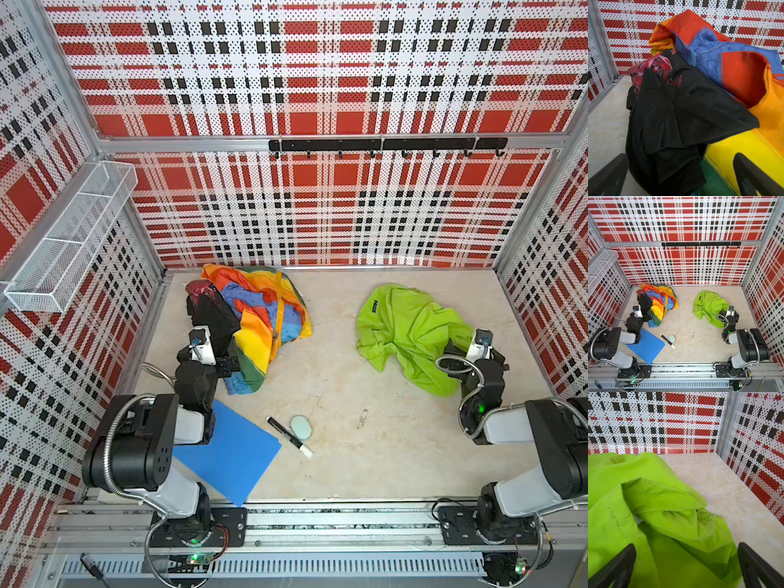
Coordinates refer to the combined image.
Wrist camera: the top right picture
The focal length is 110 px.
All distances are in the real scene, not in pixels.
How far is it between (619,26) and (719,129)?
1.522 feet

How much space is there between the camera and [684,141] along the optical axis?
0.445 ft

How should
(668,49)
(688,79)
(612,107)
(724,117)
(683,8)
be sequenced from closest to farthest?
(724,117)
(688,79)
(668,49)
(612,107)
(683,8)

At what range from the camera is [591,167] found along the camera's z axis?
18.0cm

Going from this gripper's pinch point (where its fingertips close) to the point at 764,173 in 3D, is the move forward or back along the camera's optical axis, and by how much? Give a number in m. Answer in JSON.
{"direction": "back", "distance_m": 0.022}

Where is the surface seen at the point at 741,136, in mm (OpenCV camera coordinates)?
(61, 39, 125)

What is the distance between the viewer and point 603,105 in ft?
0.959

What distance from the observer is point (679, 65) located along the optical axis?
0.529 ft

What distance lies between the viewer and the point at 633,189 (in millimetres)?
165

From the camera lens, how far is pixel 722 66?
0.429 ft

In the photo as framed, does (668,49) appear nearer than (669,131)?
No

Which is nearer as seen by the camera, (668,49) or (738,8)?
(668,49)

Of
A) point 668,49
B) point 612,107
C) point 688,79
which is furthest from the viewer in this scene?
point 612,107

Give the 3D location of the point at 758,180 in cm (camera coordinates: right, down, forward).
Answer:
(4.3, 4.6, 6.8)

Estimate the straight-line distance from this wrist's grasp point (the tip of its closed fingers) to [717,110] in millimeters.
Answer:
54

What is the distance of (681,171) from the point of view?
5.26 inches

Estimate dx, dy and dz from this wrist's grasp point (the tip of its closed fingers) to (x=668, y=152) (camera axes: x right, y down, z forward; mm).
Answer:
(-18, 20, 55)

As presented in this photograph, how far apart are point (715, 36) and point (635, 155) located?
212 mm

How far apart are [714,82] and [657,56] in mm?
116

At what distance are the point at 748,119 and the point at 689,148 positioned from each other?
0.246 ft

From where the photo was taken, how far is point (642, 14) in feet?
1.186

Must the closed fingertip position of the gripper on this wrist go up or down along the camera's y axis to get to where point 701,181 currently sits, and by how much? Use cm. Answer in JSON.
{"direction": "down", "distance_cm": 3.5}

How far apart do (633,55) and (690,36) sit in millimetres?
371

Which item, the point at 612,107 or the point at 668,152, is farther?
the point at 612,107

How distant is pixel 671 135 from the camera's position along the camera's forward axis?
5.77 inches

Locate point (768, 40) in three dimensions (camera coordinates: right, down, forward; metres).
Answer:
(0.314, -0.207, 0.436)

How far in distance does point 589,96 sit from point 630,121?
28.2cm
